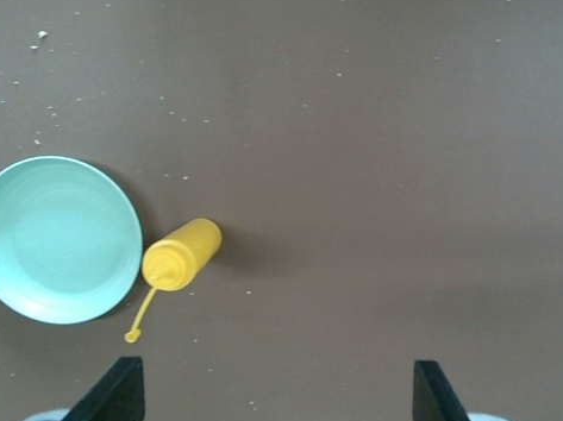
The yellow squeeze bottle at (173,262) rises 14.3 centimeters from the work surface.
